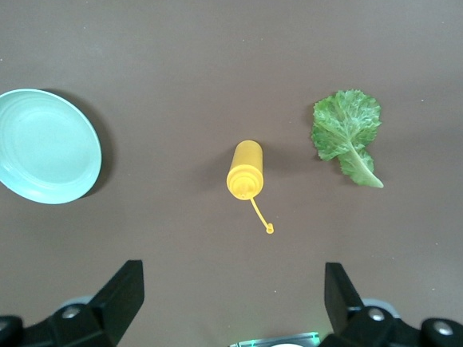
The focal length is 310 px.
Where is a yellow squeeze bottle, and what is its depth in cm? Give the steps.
Position in the image: (245, 181)
Edge pixels: (230, 191), (262, 186)
Apparent span = sqrt((262 - 230)**2 + (191 - 186)**2) = 32 px
True span ~ 4.0 cm
Distance from the camera = focal length * true span / apparent span = 310 * 4.0 / 32 = 38.8 cm
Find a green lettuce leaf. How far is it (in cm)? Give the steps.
Position in the image: (346, 116)
Edge pixels: (345, 91), (347, 175)
Apparent span = sqrt((347 - 345)**2 + (175 - 91)**2) = 84 px
True span ~ 13.8 cm
Distance from the camera = focal length * true span / apparent span = 310 * 13.8 / 84 = 50.9 cm
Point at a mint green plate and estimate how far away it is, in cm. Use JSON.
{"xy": [50, 149], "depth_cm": 52.7}
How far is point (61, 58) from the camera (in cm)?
48.2
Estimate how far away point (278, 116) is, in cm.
50.8
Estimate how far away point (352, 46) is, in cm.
47.2
